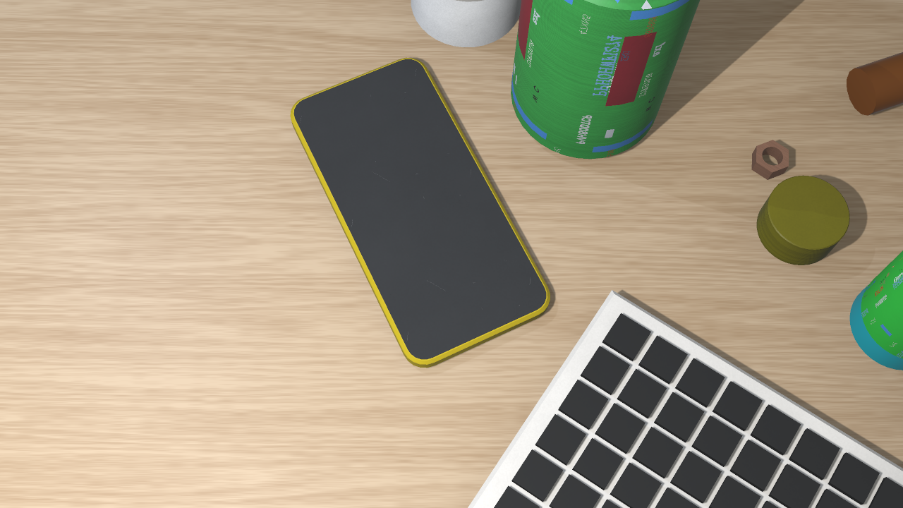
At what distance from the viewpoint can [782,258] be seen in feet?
1.706

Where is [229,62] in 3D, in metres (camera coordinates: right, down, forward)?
(-0.116, -0.100, 0.562)

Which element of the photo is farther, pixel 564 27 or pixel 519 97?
pixel 519 97

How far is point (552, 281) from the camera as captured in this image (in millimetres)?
517

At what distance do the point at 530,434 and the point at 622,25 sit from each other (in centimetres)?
17.9

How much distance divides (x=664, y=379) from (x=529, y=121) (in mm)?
143

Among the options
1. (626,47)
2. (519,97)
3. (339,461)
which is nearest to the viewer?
(626,47)

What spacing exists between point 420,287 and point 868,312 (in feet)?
0.671

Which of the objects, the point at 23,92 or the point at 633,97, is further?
the point at 23,92

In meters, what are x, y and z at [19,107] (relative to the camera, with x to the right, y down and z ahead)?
(-0.220, -0.075, 0.549)

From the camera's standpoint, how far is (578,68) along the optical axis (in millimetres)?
465

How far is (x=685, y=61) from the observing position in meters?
0.566

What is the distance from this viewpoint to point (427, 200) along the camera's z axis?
0.523 meters

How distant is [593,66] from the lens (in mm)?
461

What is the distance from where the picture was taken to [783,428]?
47.3 cm

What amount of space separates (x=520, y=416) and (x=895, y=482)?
0.538 feet

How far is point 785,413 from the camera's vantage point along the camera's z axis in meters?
0.479
